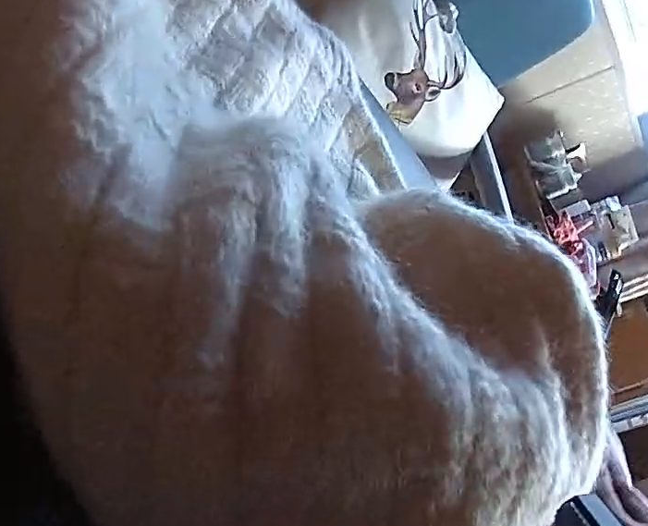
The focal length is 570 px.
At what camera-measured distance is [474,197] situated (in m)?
1.051

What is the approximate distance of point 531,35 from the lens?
3.280ft

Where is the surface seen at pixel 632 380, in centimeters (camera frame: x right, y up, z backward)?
(127.1, -45.2, -205.2)

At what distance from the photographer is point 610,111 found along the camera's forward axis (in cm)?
146.7

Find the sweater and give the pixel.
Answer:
(183, 201)

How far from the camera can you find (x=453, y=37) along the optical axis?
0.884 meters

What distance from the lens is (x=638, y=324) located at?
7.050 ft

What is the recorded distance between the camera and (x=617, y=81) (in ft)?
4.572

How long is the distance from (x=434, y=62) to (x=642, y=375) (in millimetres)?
1816

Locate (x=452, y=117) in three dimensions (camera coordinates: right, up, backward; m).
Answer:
(0.212, 0.245, -0.911)

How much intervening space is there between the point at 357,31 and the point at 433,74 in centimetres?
16.1

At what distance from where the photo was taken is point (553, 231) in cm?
127.8

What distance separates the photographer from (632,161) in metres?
1.622
